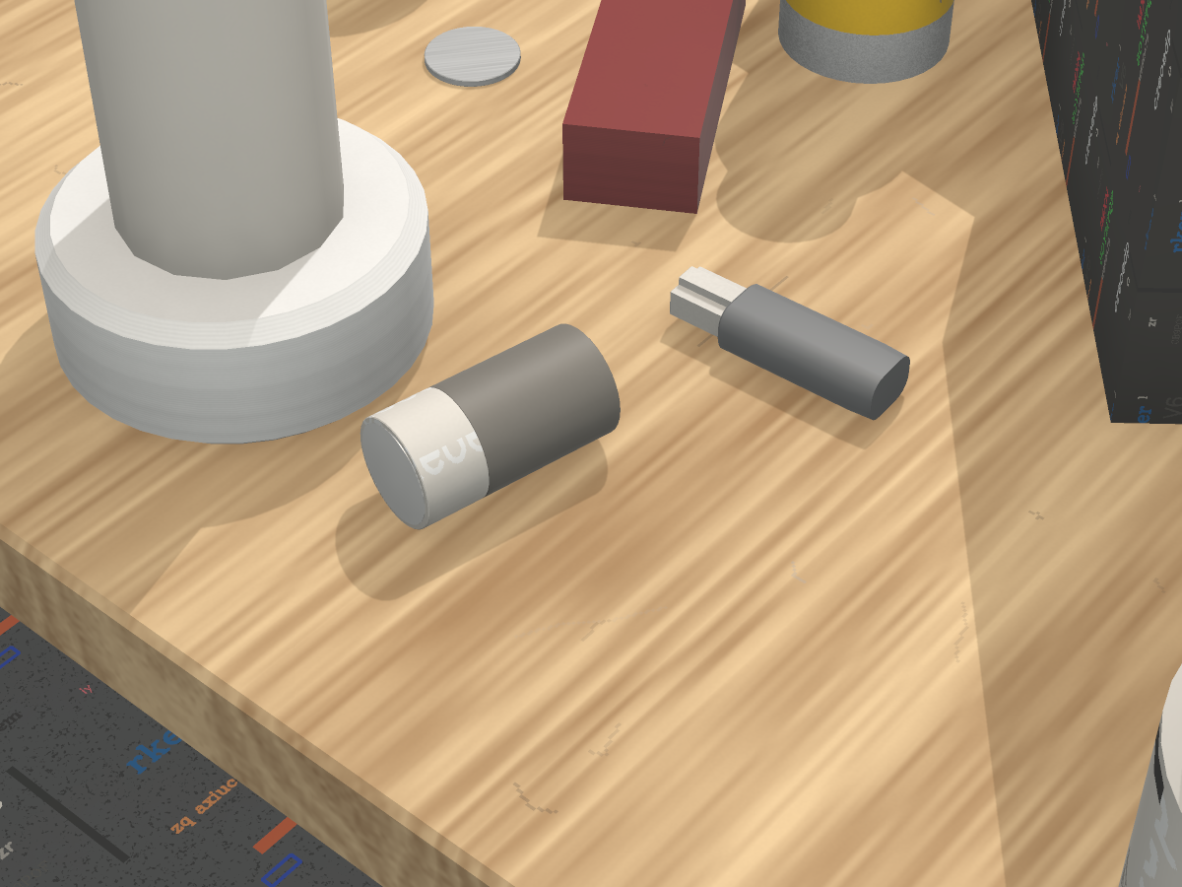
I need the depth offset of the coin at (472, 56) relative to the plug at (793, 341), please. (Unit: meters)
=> 0.099
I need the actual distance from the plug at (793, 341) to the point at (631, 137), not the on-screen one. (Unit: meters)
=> 0.074
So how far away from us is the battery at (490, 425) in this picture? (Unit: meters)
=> 0.489
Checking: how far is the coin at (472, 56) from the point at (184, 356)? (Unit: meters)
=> 0.161
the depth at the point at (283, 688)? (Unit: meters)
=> 0.467
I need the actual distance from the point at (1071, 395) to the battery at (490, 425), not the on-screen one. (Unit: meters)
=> 0.135
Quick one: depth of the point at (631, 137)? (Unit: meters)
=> 0.564
